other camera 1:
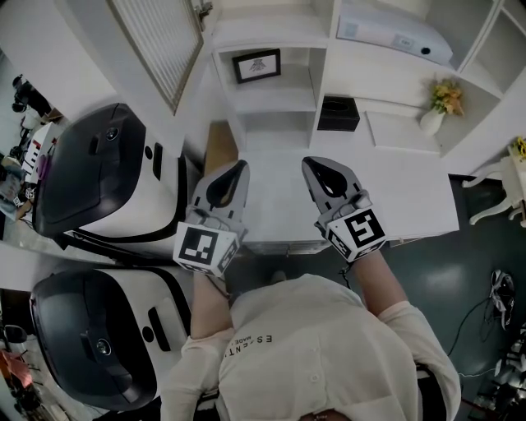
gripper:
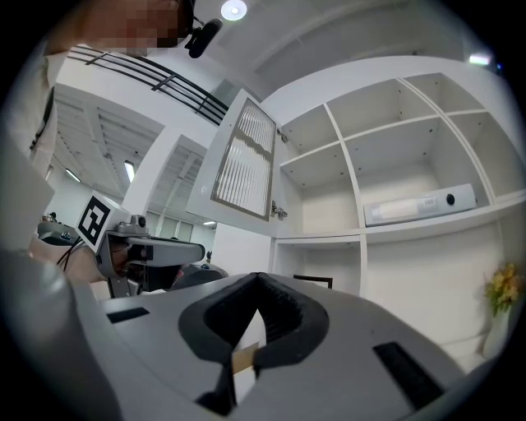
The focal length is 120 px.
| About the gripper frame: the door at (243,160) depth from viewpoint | 386 millimeters |
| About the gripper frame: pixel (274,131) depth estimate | 570 millimeters |
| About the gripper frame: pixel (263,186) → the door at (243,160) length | 115 millimeters |
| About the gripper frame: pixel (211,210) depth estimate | 282 millimeters |
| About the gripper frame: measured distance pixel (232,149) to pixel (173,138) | 1345 millimeters |
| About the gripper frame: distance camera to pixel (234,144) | 369 millimeters |
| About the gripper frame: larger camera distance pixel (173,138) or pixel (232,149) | pixel (173,138) |
